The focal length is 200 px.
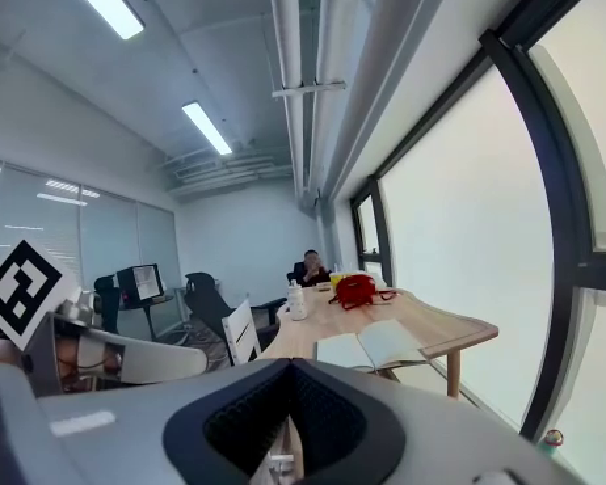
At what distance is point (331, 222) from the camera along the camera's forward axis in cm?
328.4

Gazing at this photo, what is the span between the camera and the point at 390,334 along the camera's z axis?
1.715ft

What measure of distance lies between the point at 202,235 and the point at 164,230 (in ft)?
2.589

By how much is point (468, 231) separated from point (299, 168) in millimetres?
1740

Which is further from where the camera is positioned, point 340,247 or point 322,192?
point 322,192

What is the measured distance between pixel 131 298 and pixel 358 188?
3246 mm

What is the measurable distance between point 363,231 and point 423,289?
1415mm

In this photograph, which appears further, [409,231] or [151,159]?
[151,159]

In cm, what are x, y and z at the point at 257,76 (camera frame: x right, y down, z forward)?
(-51.5, -202.4, 200.0)

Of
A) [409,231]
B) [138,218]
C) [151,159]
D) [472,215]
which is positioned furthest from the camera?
[151,159]

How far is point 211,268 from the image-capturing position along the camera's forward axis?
12.655ft

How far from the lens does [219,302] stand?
1416 mm

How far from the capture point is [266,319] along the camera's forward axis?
309.5cm

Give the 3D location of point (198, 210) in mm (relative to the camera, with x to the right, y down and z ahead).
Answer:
(-2250, -728, 3959)

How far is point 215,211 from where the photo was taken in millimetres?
3957

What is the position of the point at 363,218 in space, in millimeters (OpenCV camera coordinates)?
(843, -341, 2691)

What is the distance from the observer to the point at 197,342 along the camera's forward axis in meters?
2.349

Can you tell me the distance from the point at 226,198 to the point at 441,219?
12.669ft

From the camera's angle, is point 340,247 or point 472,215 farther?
point 340,247

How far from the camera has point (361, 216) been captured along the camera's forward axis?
9.133ft

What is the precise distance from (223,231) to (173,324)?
2.089 meters

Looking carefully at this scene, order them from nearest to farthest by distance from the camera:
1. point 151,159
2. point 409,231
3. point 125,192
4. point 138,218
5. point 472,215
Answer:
point 472,215
point 409,231
point 125,192
point 138,218
point 151,159

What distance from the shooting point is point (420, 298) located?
149.7cm
